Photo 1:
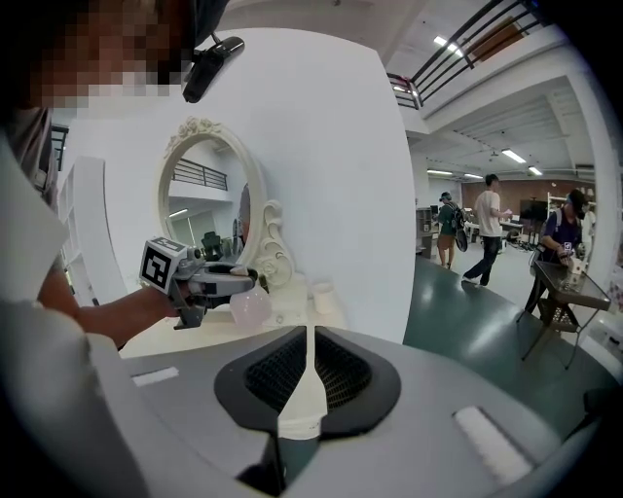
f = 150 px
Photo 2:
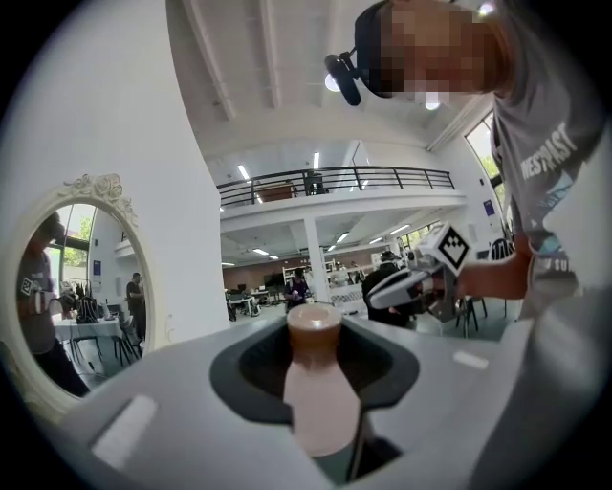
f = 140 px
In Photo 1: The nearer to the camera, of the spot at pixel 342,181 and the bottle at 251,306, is the bottle at 251,306.
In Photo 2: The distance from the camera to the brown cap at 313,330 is 3.3 inches.
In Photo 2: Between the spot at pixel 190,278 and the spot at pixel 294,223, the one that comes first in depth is the spot at pixel 190,278.
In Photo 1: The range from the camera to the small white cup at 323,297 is 21.5 inches.
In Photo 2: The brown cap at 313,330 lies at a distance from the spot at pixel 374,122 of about 204.1 inches.
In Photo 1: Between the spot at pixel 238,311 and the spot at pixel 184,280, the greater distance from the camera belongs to the spot at pixel 238,311.
